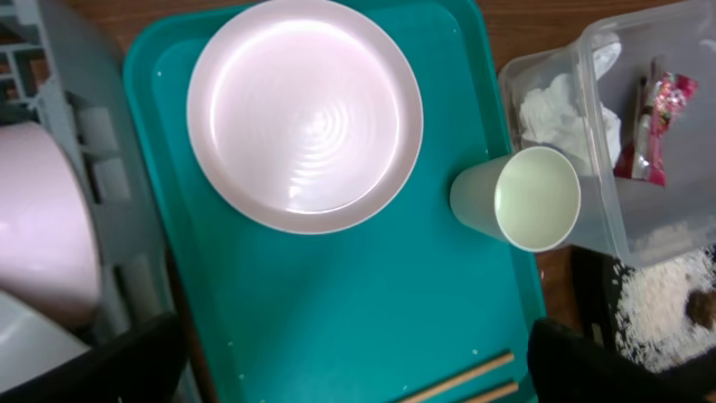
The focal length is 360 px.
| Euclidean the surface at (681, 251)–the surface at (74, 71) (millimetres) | 433 |
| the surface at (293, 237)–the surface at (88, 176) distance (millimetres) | 152 |
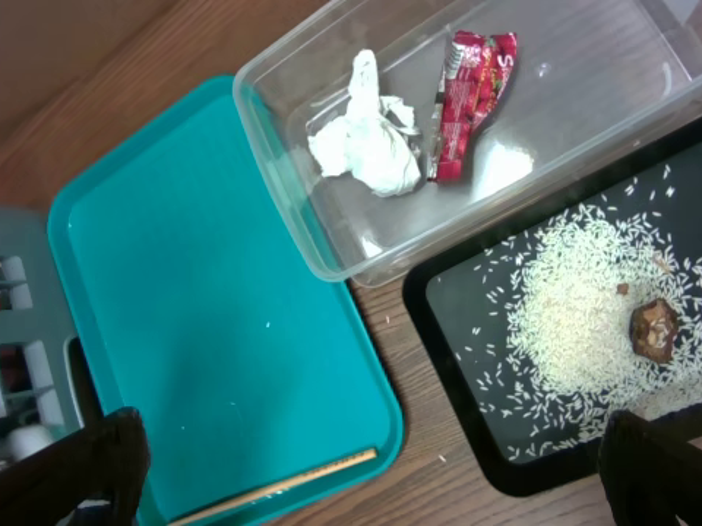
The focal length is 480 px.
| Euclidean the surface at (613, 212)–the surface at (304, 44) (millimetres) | 268 |
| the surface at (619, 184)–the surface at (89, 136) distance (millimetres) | 558 |
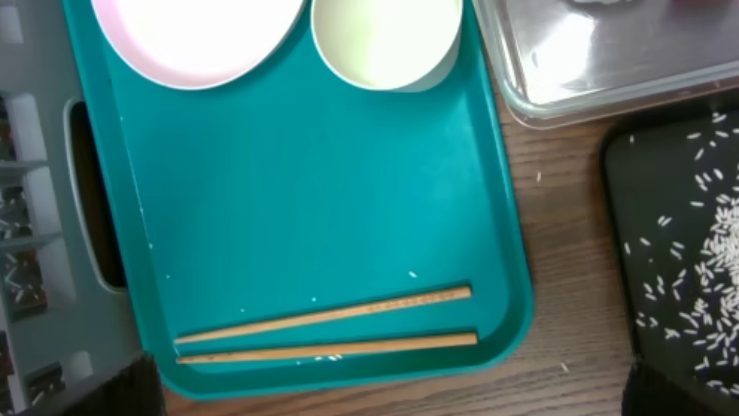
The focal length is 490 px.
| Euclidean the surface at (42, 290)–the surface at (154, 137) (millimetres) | 133 |
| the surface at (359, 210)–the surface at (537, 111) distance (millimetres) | 134 |
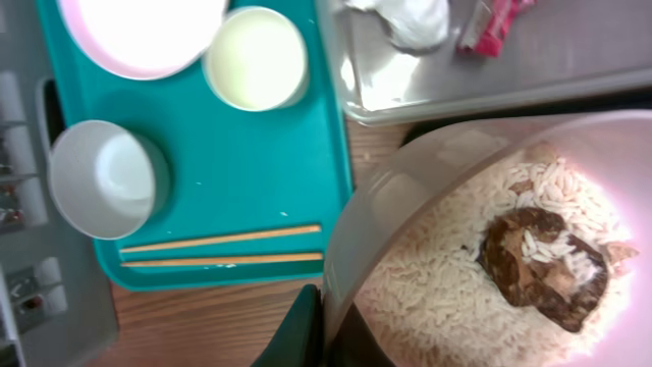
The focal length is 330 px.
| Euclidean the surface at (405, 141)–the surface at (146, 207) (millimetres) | 291 |
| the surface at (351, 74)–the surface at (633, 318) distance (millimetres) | 262 |
